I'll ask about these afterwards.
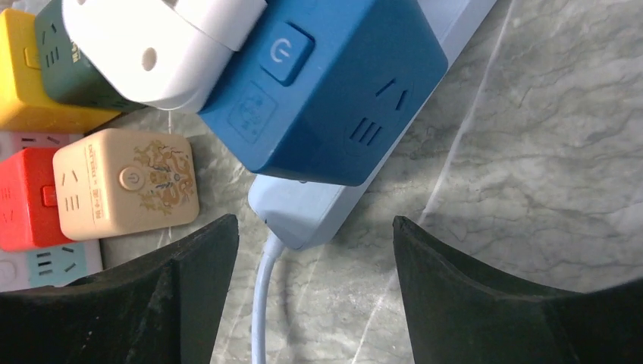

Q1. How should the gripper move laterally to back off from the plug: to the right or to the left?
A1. right

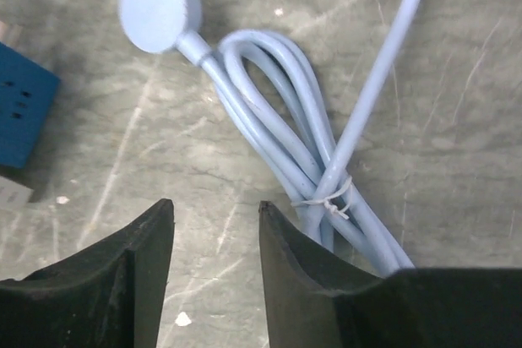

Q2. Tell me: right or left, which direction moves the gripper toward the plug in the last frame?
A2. left

